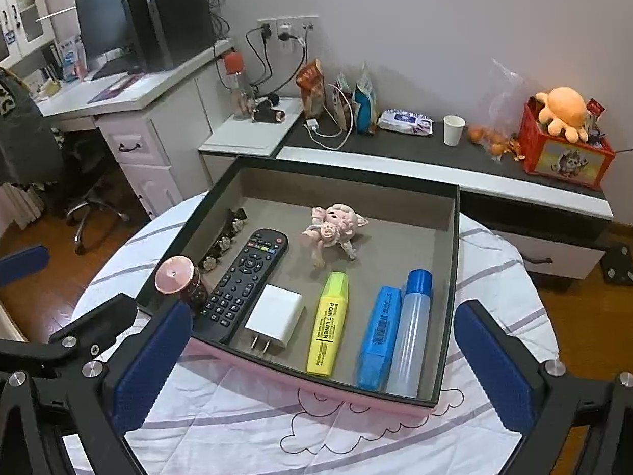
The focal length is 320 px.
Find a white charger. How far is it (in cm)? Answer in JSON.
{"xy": [276, 311], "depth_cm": 27.5}
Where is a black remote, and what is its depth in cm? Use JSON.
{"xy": [231, 300], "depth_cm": 29.4}
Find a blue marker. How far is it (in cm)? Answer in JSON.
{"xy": [375, 355], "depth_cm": 24.4}
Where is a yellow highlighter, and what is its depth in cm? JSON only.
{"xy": [333, 307], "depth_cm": 28.1}
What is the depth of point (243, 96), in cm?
110.3
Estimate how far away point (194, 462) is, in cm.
19.5
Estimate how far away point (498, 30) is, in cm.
76.9
